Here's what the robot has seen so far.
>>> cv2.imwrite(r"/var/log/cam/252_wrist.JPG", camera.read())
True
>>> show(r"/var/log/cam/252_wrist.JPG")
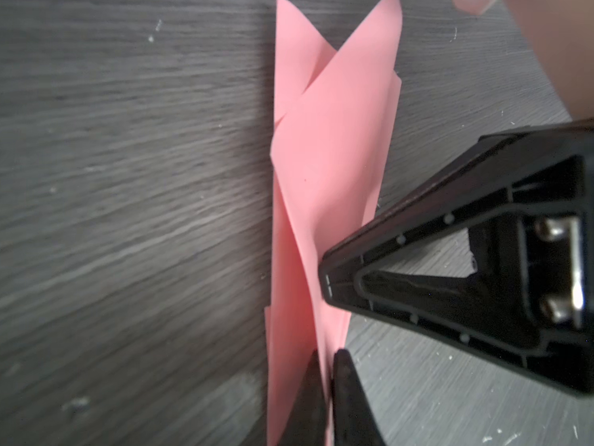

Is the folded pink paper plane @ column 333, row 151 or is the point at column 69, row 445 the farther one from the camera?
For the folded pink paper plane @ column 333, row 151 versus the point at column 69, row 445, the deeper object is the folded pink paper plane @ column 333, row 151.

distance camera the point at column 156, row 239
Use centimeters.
In this image, the depth of the point at column 156, row 239 is roughly 8.3 centimetres.

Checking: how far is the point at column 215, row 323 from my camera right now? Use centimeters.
The range from the camera to the point at column 215, row 323 is 8.7 centimetres.

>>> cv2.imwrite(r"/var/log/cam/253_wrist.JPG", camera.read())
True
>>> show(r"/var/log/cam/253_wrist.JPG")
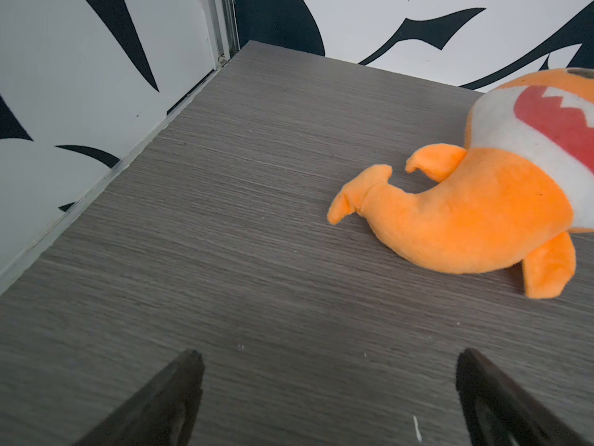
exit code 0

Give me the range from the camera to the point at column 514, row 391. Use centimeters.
From the look of it, the point at column 514, row 391 is 6.8 centimetres from the camera.

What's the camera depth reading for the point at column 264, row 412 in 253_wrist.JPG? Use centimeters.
The distance between the lens and the point at column 264, row 412 in 253_wrist.JPG is 14.1 centimetres.

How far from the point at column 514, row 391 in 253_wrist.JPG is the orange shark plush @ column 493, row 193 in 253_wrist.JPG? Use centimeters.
As the crow flies, the orange shark plush @ column 493, row 193 in 253_wrist.JPG to the point at column 514, row 391 in 253_wrist.JPG is 11.7 centimetres.

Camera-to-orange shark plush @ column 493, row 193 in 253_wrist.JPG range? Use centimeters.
The range from the camera to the orange shark plush @ column 493, row 193 in 253_wrist.JPG is 14.9 centimetres.

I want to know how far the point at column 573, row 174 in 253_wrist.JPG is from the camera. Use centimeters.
The distance from the camera to the point at column 573, row 174 in 253_wrist.JPG is 13.6 centimetres.

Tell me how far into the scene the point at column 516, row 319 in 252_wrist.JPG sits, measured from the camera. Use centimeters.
The distance from the camera to the point at column 516, row 319 in 252_wrist.JPG is 7.0 centimetres.

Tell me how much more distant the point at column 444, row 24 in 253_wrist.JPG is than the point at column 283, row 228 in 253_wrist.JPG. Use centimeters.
The depth of the point at column 444, row 24 in 253_wrist.JPG minus the depth of the point at column 283, row 228 in 253_wrist.JPG comes out to 13.8 centimetres.

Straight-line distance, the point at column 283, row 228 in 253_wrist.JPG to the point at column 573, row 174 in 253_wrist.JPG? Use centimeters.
Between the point at column 283, row 228 in 253_wrist.JPG and the point at column 573, row 174 in 253_wrist.JPG, the distance is 18.7 centimetres.

